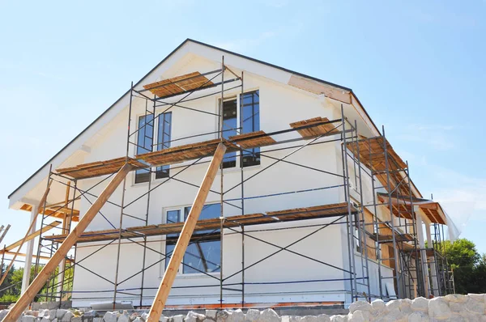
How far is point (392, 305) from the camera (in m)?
7.566
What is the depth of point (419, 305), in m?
7.430
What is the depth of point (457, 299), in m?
7.219
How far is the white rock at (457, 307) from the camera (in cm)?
720.3
